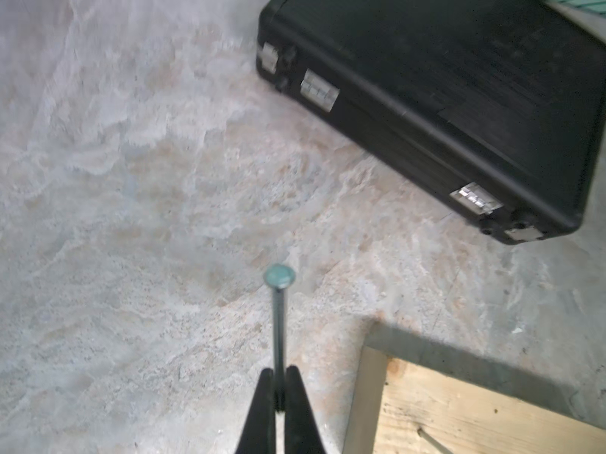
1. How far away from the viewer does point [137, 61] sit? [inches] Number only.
9.4
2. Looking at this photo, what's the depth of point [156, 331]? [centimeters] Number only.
18.4
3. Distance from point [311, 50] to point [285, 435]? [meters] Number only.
0.242
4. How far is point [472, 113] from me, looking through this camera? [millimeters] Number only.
228
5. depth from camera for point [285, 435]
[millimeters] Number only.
64
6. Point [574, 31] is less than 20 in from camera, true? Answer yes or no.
yes
